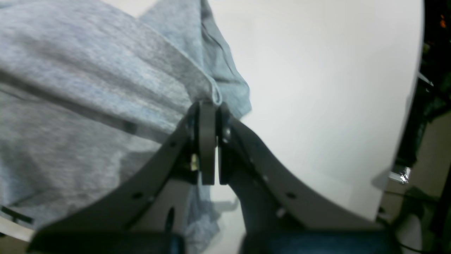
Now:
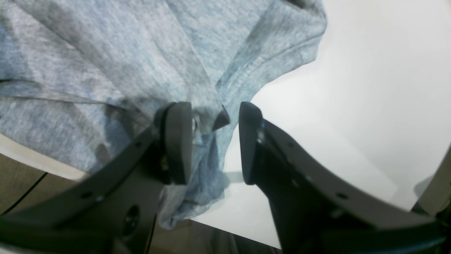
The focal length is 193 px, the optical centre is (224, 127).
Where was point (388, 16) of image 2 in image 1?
[286, 64]
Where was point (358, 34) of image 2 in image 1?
[268, 82]
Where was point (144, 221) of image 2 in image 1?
on the gripper
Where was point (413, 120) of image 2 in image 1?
[344, 129]
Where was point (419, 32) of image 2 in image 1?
[316, 67]
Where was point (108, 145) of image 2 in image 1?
hidden
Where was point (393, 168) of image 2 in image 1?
[346, 172]
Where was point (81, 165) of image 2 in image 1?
hidden
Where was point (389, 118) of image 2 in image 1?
[322, 133]
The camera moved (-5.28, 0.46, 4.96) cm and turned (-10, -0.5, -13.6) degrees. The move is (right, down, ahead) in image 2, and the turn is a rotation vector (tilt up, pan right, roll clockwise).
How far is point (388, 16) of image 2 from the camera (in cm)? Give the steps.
Match in image 1: (286, 64)
Lens distortion: small
Corrected for the turn = (286, 64) rotated by (10, 0.5, 13.6) degrees = (310, 43)
Disparity in x = 310 - 388 = -78 px
Pixels from centre = 310 - 224 = 86 px
Depth = (focal length · move right - pixels from centre · move ahead) / disparity = (193 · (-5.28) - 86 · 4.96) / (-78) = (-1019.04 - 426.56) / (-78) = -1445.6 / (-78) = 18.5 cm
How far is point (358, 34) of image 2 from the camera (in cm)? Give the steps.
Match in image 1: (268, 82)
Lens distortion: small
Corrected for the turn = (268, 82) rotated by (10, 0.5, 13.6) degrees = (286, 58)
Disparity in x = 286 - 358 = -72 px
Pixels from centre = 286 - 224 = 62 px
Depth = (focal length · move right - pixels from centre · move ahead) / disparity = (193 · (-5.28) - 62 · 4.96) / (-72) = (-1019.04 - 307.52) / (-72) = -1326.56 / (-72) = 18.4 cm
